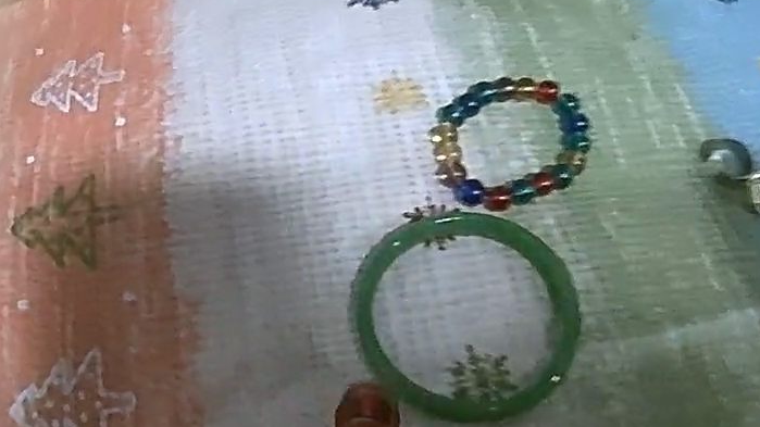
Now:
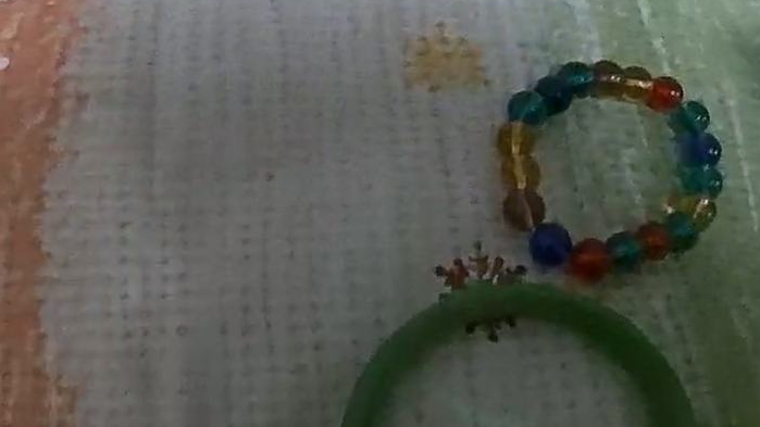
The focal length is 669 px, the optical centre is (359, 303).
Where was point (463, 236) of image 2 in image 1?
[419, 194]
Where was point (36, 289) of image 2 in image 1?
[166, 249]
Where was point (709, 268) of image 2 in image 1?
[585, 197]
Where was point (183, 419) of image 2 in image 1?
[264, 309]
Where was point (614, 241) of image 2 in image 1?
[516, 187]
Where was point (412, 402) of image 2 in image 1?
[396, 287]
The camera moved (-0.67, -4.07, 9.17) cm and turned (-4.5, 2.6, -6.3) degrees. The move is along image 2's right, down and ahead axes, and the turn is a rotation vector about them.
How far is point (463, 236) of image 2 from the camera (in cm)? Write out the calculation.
Same point in image 1: (419, 194)
Lens distortion: small
Without the rotation = (419, 194) rotated by (4.5, -2.6, 6.3) degrees = (404, 146)
Parallax in y = 146 - 236 = -90 px
Pixels from centre = 146 - 303 = -157 px
Depth = (focal length * move down - pixels from centre * move ahead) / parallax = (669 * (-4.07) - (-157) * 9.17) / (-90) = (-2722.83 - (-1439.69)) / (-90) = -1283.14 / (-90) = 14.3 cm
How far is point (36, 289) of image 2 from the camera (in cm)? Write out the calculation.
Same point in image 1: (166, 249)
Lens distortion: too large to triangulate
Depth ~ 12.7 cm
